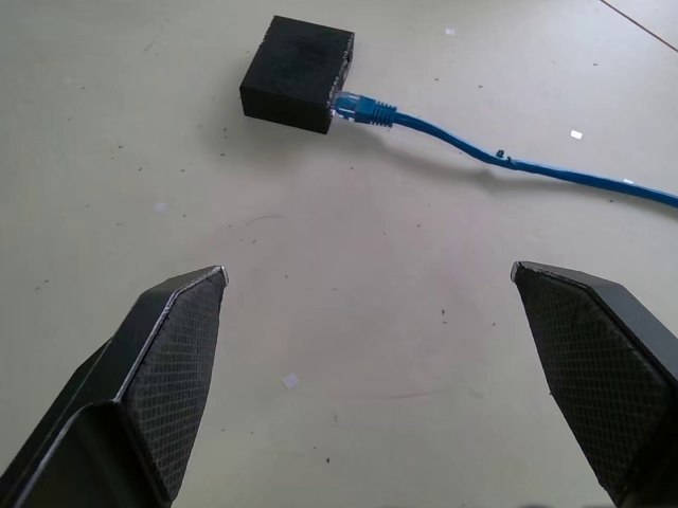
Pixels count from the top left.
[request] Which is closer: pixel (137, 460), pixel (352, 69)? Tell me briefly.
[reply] Should be pixel (137, 460).
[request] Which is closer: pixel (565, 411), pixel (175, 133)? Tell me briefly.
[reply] Should be pixel (565, 411).
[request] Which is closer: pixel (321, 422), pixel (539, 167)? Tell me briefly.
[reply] Should be pixel (321, 422).
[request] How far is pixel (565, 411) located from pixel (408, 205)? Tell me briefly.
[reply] 0.131 m
